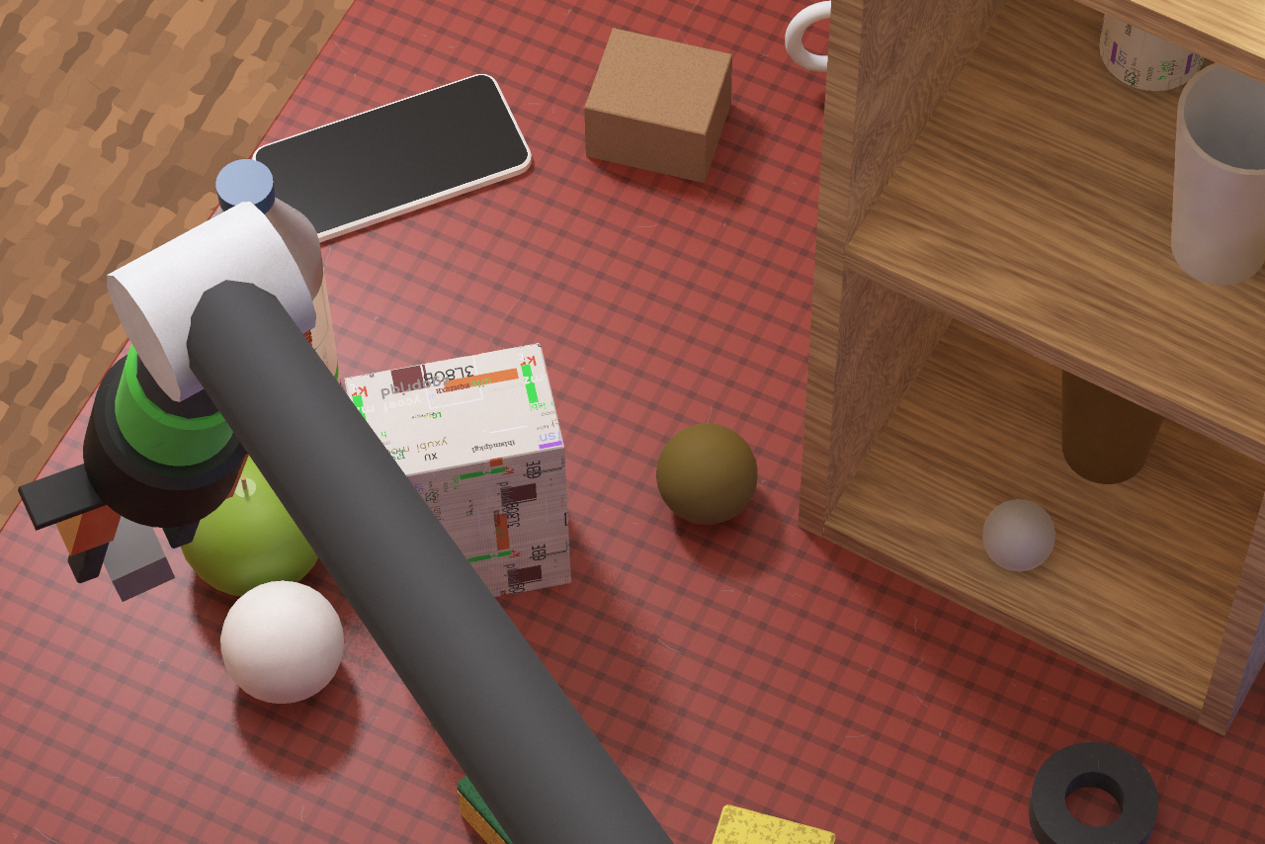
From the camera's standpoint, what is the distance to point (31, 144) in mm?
3118

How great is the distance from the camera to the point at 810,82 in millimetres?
2169

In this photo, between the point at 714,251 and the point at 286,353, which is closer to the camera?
the point at 286,353

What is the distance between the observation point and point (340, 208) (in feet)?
6.938

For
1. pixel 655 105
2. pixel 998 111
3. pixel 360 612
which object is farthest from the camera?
pixel 655 105

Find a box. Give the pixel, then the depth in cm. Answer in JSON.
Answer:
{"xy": [658, 105], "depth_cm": 209.9}

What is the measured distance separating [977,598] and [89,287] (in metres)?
1.274

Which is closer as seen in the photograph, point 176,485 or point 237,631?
point 176,485

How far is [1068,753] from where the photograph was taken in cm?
191.6

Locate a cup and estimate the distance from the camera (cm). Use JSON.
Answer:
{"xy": [1214, 189], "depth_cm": 166.5}

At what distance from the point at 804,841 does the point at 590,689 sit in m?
0.157

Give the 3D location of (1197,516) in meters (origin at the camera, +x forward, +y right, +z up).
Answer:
(1.994, 0.315, -0.053)

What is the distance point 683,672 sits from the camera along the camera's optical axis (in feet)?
6.444

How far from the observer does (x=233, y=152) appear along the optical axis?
10.210 feet

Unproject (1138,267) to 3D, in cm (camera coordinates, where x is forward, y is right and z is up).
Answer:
(174.9, 24.8, 7.6)

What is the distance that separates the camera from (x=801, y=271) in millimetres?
2099

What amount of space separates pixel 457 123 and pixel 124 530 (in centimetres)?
52.1

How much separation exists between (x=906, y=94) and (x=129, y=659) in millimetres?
557

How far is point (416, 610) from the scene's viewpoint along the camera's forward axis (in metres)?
1.285
